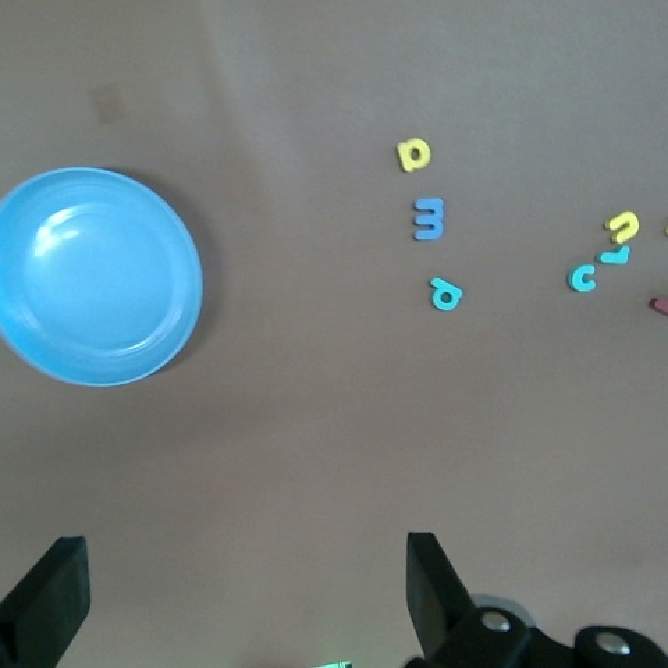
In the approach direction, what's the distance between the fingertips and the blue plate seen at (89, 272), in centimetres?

34.4 cm

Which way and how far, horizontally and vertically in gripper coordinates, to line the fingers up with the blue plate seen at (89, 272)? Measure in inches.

6.7 in left, 3.8 in up

